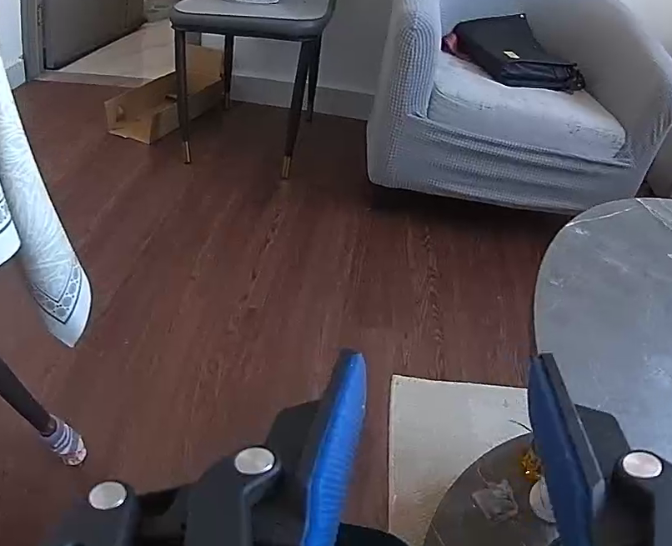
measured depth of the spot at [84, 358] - 84.9 centimetres
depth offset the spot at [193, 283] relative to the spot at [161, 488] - 34.0 centimetres
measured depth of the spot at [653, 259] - 34.3 centimetres
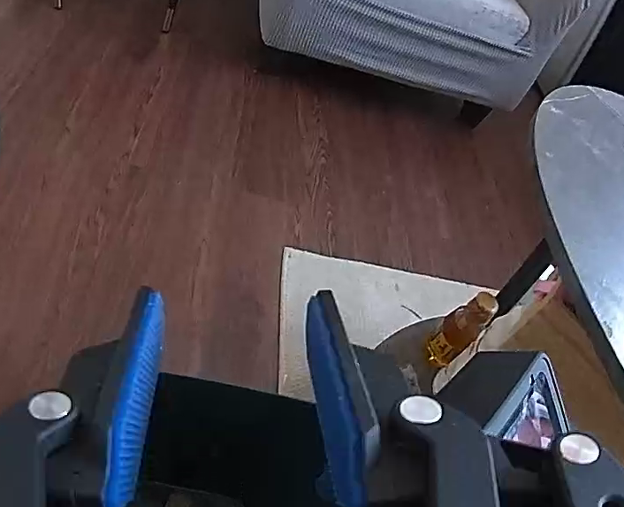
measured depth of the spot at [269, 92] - 118.8 centimetres
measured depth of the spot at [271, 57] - 129.4 centimetres
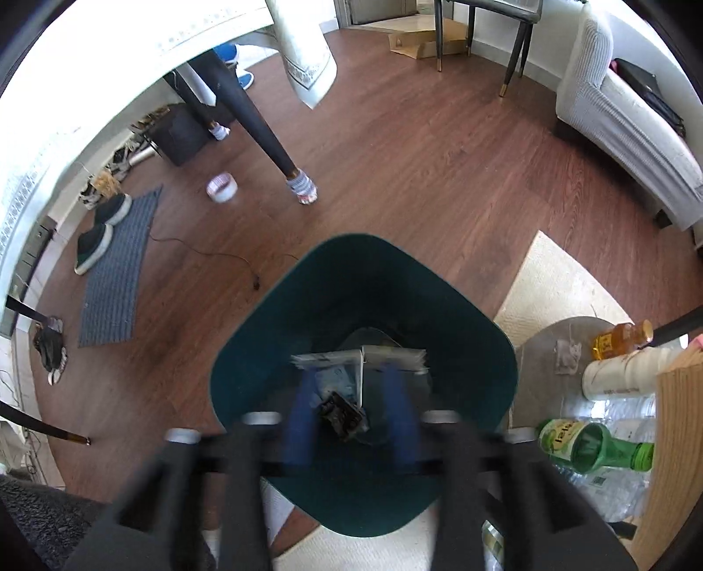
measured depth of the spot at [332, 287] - 30.8 centimetres
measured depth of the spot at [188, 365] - 51.5 centimetres
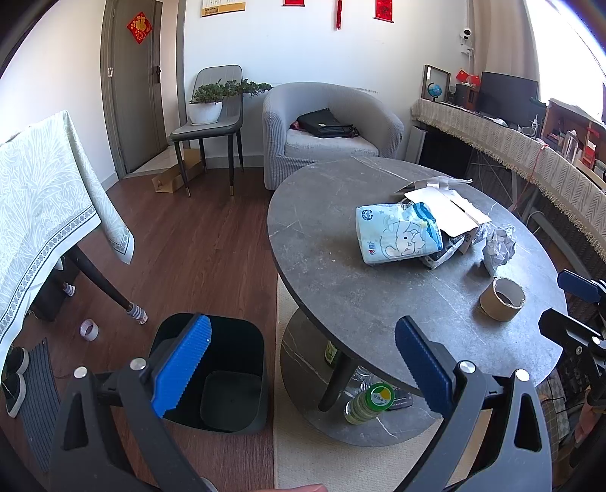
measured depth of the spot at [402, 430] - 35.8 centimetres
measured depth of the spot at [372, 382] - 43.8 centimetres
